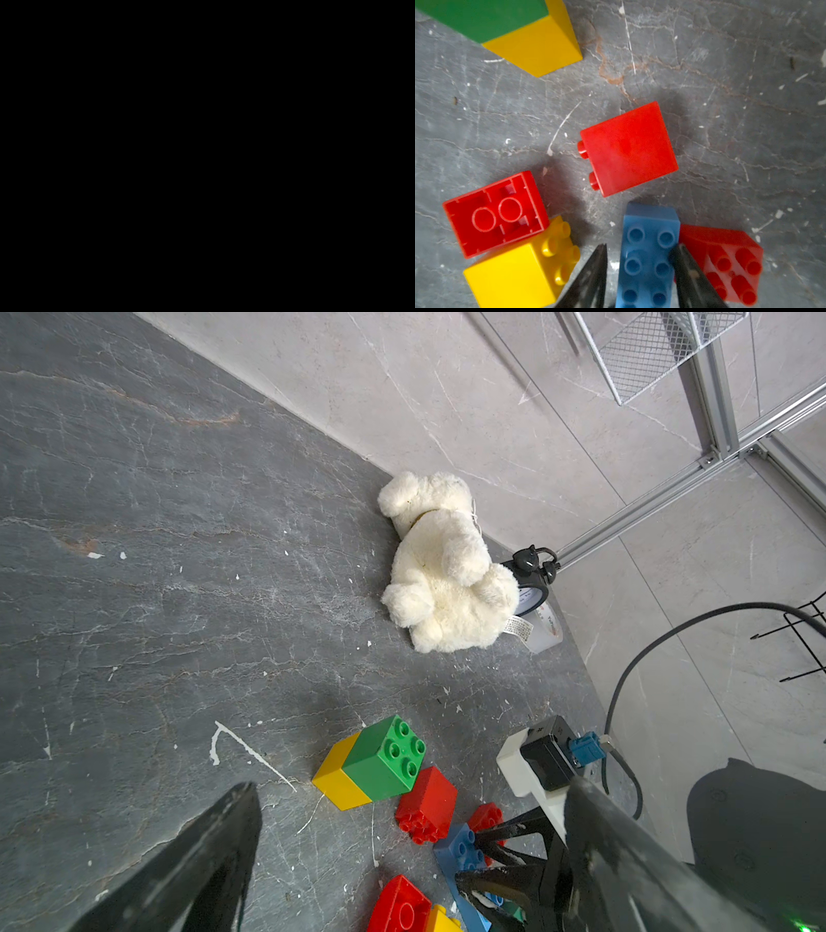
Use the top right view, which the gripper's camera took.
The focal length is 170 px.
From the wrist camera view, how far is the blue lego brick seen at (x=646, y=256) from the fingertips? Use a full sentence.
The blue lego brick seen at (x=646, y=256) is located 2mm from the end effector's fingertips.
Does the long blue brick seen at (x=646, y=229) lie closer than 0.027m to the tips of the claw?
yes
